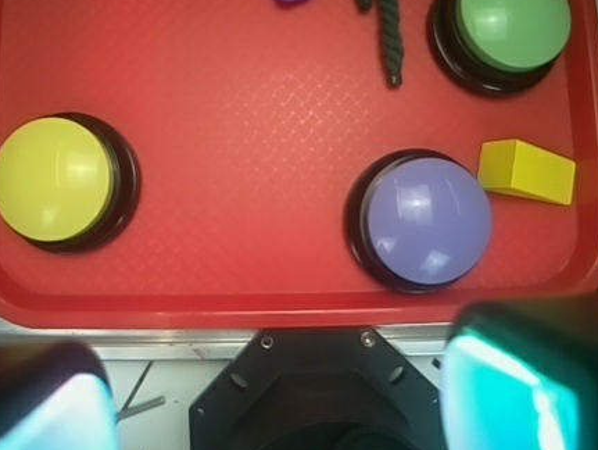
Operator: Depth to the spot at (353,147), please. Round it.
Robot: 12 inches
Operator: From this vantage point, how far off is the spot at (357,318)? Round it.
Robot: 11 inches
Operator: Looking at this photo, is the spot at (317,56) farther from the camera than the spot at (446,210)? Reply YES or NO.
Robot: YES
Operator: Please report the distance between the lens and the spot at (178,238). Round it.
Robot: 11 inches
Operator: How far off is the spot at (537,256) from whoever took this picture? Round it.
Robot: 12 inches
